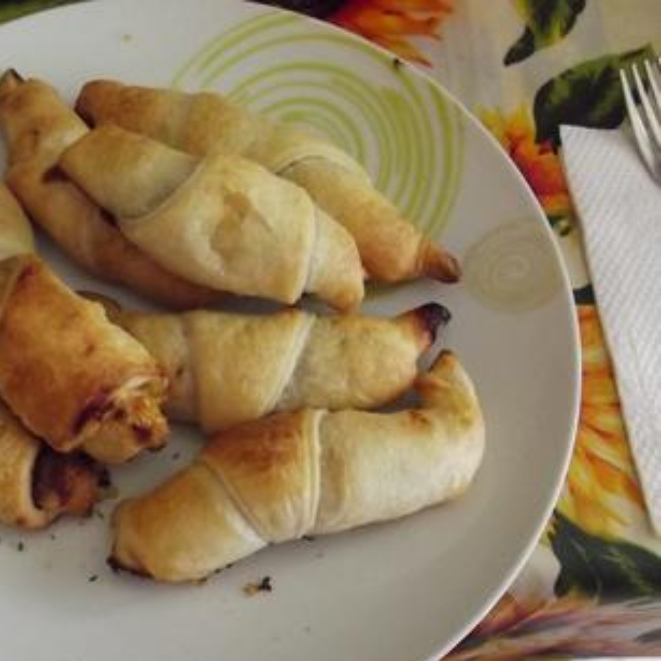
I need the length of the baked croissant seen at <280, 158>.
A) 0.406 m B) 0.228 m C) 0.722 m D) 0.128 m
D
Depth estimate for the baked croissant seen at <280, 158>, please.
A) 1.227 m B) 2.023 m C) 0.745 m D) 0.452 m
D
